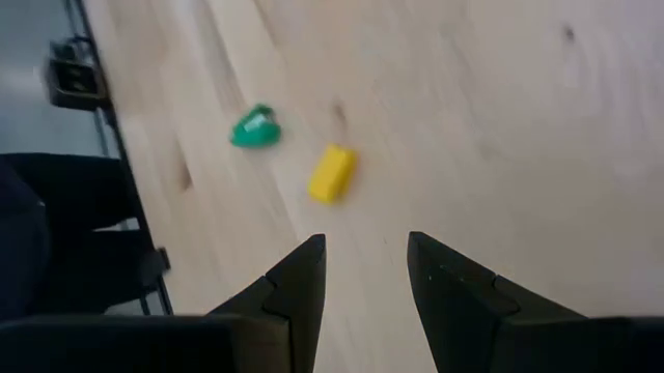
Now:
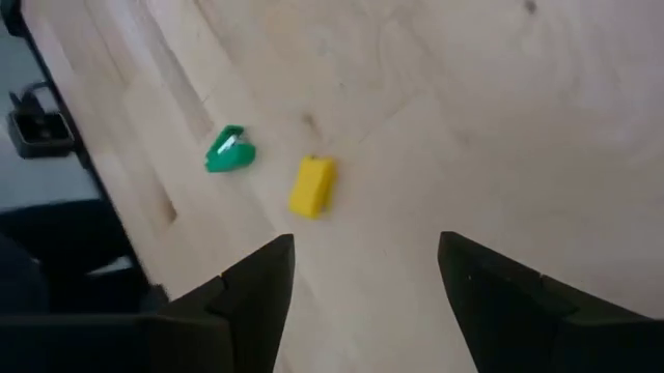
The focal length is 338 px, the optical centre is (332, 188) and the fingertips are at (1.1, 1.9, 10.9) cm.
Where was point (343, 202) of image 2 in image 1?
[359, 192]
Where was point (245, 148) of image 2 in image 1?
[271, 128]
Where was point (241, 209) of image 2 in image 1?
[257, 186]
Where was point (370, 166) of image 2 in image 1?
[391, 163]
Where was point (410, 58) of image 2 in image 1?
[447, 69]
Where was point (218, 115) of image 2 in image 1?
[250, 94]
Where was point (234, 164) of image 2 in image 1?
[259, 141]
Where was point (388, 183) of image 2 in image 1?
[405, 182]
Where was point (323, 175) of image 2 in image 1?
[343, 165]
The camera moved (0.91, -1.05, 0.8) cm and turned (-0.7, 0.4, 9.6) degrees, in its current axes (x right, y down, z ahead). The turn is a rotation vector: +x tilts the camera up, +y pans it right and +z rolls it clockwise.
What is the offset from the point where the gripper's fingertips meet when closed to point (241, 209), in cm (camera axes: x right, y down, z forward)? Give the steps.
Match in image 1: (257, 186)
Lens distortion: small
Without the rotation = (257, 186) rotated by (0.7, -0.4, -9.6) degrees = (255, 195)
Shift in x = 255 - 241 = 14 px
Pixels from centre = 255 - 332 = -77 px
Depth = (focal length * move right - pixels from centre * move ahead) / shift = (338 * 0.91 - (-77) * 0.8) / 14 = (307.58 - (-61.6)) / 14 = 369.18 / 14 = 26.4 cm
Right of the camera = (x - centre x) * depth / focal length = (241 - 332) * 26.4 / 338 = -7.1 cm
Down from the camera = (y - centre y) * depth / focal length = (209 - 188) * 26.4 / 338 = 1.6 cm
From the fingertips = (right, down, depth) - fingertips = (-7.1, 1.6, 26.4) - (1.1, 1.9, 10.9) = (-8.2, -0.3, 15.5) cm
Between the fingers? no
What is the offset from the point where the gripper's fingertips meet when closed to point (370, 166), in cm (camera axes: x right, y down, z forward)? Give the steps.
Match in image 1: (391, 163)
Lens distortion: small
Without the rotation = (391, 163) rotated by (0.7, -0.4, -9.6) degrees = (383, 150)
Shift in y = 150 - 166 = -16 px
Pixels from centre = 150 - 188 = -38 px
Depth = (focal length * move down - pixels from centre * move ahead) / shift = (338 * (-1.05) - (-38) * 0.8) / (-16) = (-354.9 - (-30.4)) / (-16) = -324.5 / (-16) = 20.3 cm
Right of the camera = (x - centre x) * depth / focal length = (370 - 332) * 20.3 / 338 = 2.3 cm
Down from the camera = (y - centre y) * depth / focal length = (166 - 188) * 20.3 / 338 = -1.3 cm
From the fingertips = (right, down, depth) - fingertips = (2.3, -1.3, 20.3) - (1.1, 1.9, 10.9) = (1.2, -3.2, 9.4) cm
Between the fingers? no
